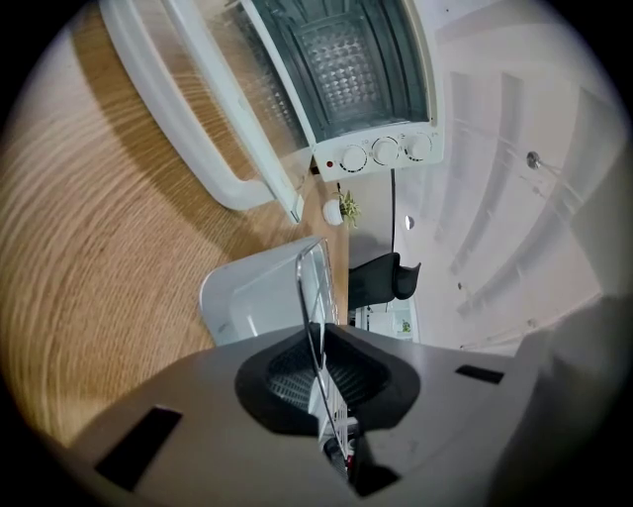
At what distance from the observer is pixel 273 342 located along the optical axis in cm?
7.4

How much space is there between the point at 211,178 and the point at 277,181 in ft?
0.153

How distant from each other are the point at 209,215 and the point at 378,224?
31.75 inches

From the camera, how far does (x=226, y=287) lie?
7.9 cm

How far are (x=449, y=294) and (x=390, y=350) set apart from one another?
5.516m

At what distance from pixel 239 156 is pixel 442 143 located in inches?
12.64

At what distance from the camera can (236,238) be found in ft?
0.365

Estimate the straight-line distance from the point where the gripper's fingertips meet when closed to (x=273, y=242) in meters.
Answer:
0.099

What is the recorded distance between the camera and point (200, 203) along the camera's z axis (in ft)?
0.268

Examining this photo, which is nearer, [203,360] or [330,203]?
[203,360]

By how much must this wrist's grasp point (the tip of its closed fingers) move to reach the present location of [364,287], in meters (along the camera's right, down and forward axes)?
(0.271, 0.178, 0.790)

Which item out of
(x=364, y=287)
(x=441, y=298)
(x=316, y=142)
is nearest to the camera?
(x=316, y=142)

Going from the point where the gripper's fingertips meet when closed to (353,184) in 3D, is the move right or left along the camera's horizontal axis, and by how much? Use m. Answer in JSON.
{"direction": "right", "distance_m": 0.141}

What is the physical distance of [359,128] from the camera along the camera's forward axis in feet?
0.733

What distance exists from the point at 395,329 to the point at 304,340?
1.459 metres

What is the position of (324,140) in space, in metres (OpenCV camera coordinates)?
(0.009, -0.205, 0.238)

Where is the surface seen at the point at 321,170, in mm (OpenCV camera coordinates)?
(4, -160, 275)

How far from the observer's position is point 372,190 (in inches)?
24.79

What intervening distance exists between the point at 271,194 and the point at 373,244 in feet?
2.944

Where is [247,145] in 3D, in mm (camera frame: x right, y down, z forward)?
(-38, -55, 63)

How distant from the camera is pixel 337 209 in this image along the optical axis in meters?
0.322

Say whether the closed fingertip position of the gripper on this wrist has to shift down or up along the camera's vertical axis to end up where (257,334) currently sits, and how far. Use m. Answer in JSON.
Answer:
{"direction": "down", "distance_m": 0.021}

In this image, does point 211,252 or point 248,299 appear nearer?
point 211,252

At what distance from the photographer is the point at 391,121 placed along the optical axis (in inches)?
8.12

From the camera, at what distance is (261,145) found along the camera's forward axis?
7.2cm

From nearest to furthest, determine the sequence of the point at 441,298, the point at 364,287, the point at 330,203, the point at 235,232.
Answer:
the point at 235,232 → the point at 330,203 → the point at 364,287 → the point at 441,298
